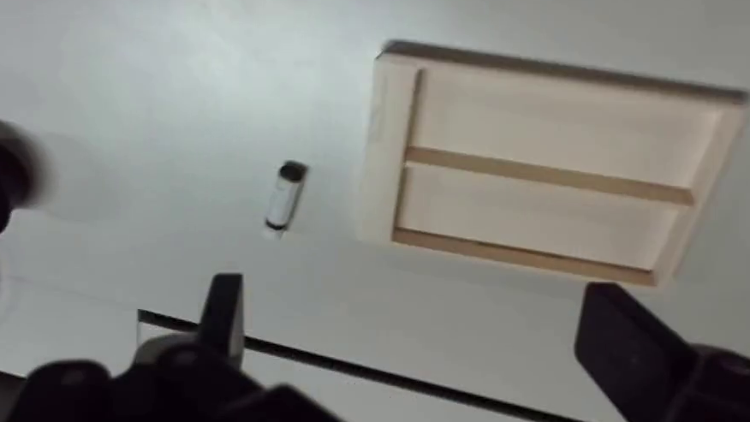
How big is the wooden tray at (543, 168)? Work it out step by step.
Physical size ≈ 29.3 cm
Edges: (368, 142), (709, 191)
Size in the image = sqrt((709 - 368)^2 + (191 - 142)^2) = 345 px
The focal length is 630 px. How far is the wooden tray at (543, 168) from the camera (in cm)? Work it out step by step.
Distance = focal length * physical size / size in the image = 630 * 29.3 / 345 = 53.5 cm
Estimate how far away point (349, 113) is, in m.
0.578
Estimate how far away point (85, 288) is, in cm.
76.3
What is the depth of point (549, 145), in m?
0.550
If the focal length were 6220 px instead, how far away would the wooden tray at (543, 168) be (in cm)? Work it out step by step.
Distance = focal length * physical size / size in the image = 6220 * 29.3 / 345 = 528.2 cm
